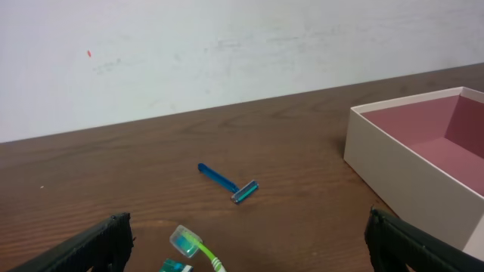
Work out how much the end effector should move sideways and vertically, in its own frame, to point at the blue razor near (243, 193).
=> It's 0.1 centimetres to the left and 14.5 centimetres down.
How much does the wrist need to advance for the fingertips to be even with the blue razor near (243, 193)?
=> 19.7 centimetres or so.
